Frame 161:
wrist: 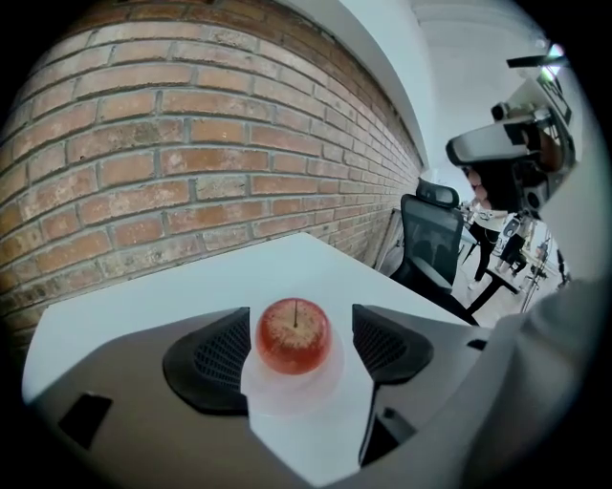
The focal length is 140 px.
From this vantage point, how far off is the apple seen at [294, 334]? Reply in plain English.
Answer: The apple seen at [294, 334] has a depth from the camera of 108 mm.
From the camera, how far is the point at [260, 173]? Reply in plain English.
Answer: The z-distance from the camera to the point at [260, 173] is 313 mm.
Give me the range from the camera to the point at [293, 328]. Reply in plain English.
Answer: The camera is separated from the point at [293, 328] by 111 mm.
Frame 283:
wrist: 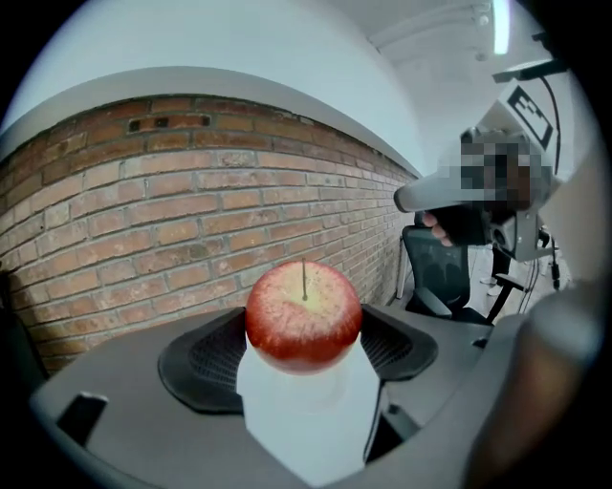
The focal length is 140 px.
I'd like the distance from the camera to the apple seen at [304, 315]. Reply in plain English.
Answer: The range from the camera to the apple seen at [304, 315] is 62 mm.
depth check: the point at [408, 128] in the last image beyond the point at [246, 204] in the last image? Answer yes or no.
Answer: Yes.
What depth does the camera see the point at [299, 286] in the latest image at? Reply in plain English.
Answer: The point at [299, 286] in the latest image lies at roughly 74 mm from the camera.
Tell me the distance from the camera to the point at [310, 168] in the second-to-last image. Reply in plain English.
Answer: The camera sees the point at [310, 168] in the second-to-last image at a depth of 404 mm.
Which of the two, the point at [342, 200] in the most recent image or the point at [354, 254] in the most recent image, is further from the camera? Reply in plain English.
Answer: Of the point at [342, 200] in the most recent image and the point at [354, 254] in the most recent image, the more remote from the camera is the point at [354, 254] in the most recent image.
